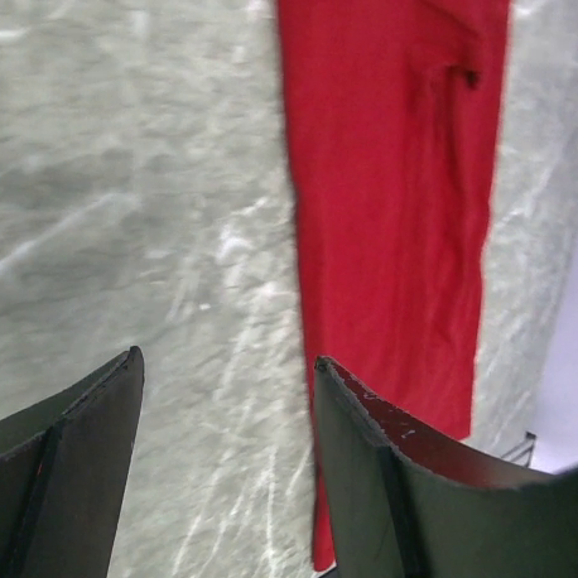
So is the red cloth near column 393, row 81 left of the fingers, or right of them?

Right.

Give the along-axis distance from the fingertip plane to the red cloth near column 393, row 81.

221 mm.

